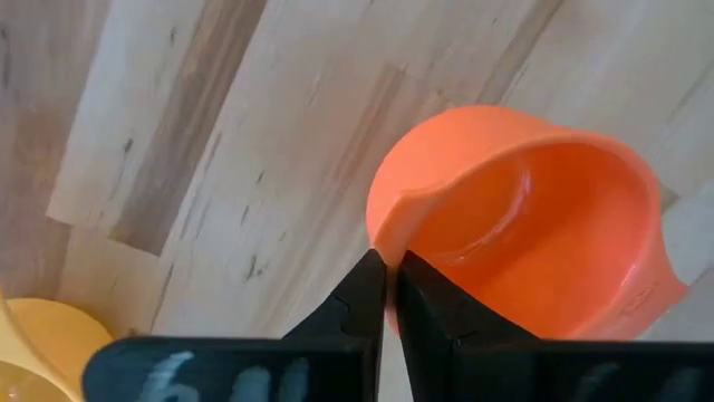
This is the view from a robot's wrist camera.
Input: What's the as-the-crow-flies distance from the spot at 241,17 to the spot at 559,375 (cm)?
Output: Straight line: 13.8 cm.
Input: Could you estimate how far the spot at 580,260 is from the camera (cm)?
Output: About 12.9 cm from the camera.
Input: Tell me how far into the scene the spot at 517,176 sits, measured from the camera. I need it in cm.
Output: About 14.1 cm from the camera.
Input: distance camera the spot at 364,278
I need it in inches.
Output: Approximately 3.3 in.
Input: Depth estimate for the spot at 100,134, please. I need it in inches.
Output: Estimated at 5.2 in.
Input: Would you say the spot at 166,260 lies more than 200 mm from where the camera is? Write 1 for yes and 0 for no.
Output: 0
